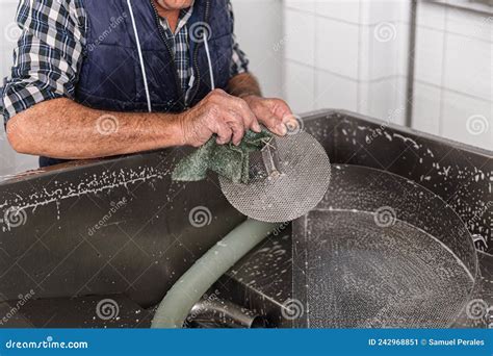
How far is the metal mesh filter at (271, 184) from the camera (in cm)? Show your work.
Endpoints: (237, 210), (322, 145)
Physical size ~ 20.3 cm
Size in the image = sqrt((322 - 237)**2 + (210 - 145)**2) = 107 px
Focal length ~ 770 px
Distance from the camera = focal length * physical size / size in the image = 770 * 20.3 / 107 = 146.1 cm
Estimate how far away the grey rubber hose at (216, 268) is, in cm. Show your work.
Endpoints: (259, 220), (155, 327)
Physical size ~ 29.6 cm
Size in the image = sqrt((259 - 155)**2 + (327 - 220)**2) = 149 px
Distance from the camera = focal length * physical size / size in the image = 770 * 29.6 / 149 = 153.0 cm
